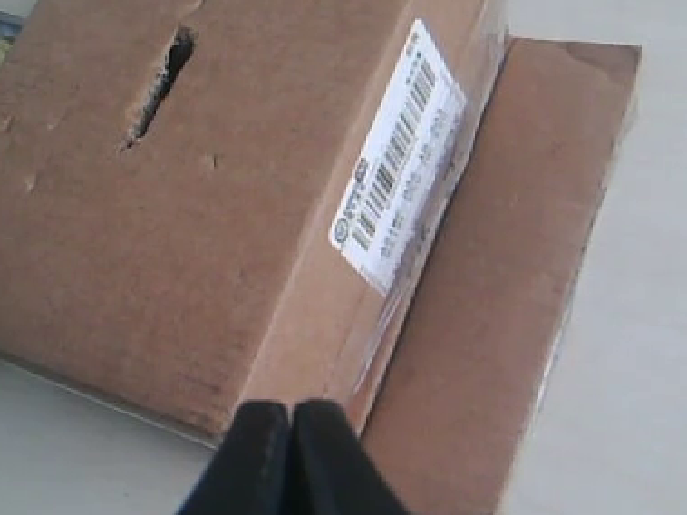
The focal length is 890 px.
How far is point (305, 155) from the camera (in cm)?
25.1
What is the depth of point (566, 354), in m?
0.31
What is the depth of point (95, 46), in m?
0.30
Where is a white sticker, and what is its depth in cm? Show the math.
Pixel: (397, 164)
Edge pixels: (359, 272), (445, 58)
Apparent size = sqrt((445 - 359)**2 + (272 - 58)**2) = 231 px
Physical size ~ 7.6 cm
Distance = focal length * physical size / apparent size = 890 * 7.6 / 231 = 29.3 cm
